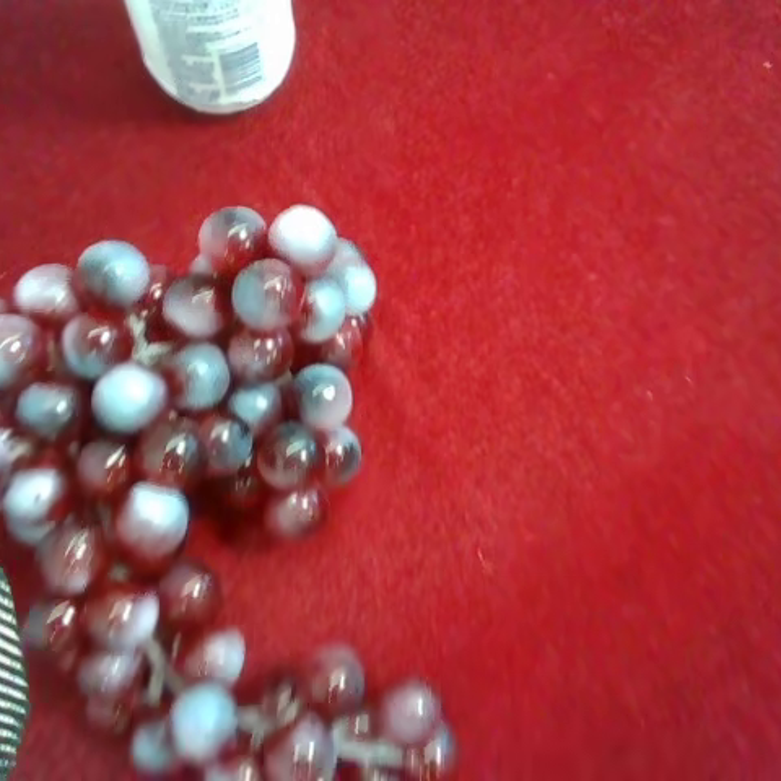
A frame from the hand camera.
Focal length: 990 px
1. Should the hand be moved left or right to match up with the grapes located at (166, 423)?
Left
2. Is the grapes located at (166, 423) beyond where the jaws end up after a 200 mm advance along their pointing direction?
No
